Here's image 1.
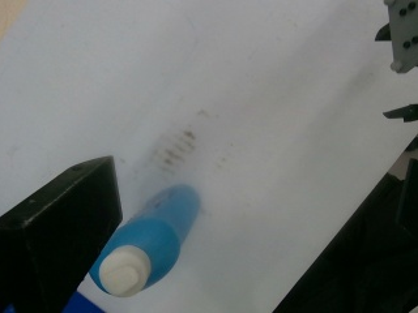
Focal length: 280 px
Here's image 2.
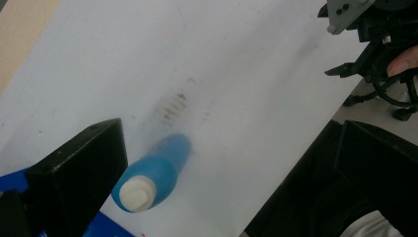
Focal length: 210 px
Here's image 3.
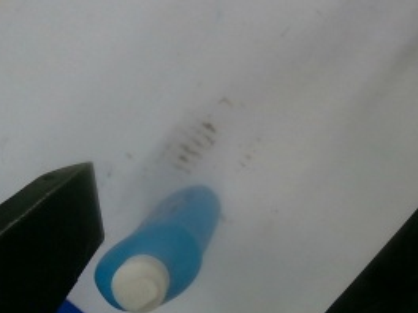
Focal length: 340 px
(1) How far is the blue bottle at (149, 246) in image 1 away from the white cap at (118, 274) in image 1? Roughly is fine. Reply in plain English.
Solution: The distance from the blue bottle at (149, 246) in image 1 to the white cap at (118, 274) in image 1 is 29 mm.
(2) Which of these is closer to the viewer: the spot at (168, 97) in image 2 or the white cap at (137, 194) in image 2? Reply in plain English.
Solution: Comparing the spot at (168, 97) in image 2 with the white cap at (137, 194) in image 2, the nearer to the camera is the white cap at (137, 194) in image 2.
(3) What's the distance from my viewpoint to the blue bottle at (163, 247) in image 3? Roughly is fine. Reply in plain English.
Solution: The depth at the blue bottle at (163, 247) in image 3 is 221 mm.
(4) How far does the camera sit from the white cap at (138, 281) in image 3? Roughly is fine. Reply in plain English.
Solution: From the lens, the white cap at (138, 281) in image 3 is about 196 mm away.
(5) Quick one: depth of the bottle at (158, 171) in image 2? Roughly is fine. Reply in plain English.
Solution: The bottle at (158, 171) in image 2 appears at a camera distance of 220 mm.
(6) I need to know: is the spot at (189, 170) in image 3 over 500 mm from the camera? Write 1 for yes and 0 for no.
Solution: 0
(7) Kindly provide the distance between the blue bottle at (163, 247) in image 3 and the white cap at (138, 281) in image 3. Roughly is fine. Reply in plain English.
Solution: The segment joining the blue bottle at (163, 247) in image 3 and the white cap at (138, 281) in image 3 has a length of 30 mm.
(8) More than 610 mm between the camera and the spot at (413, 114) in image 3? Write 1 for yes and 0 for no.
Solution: 0
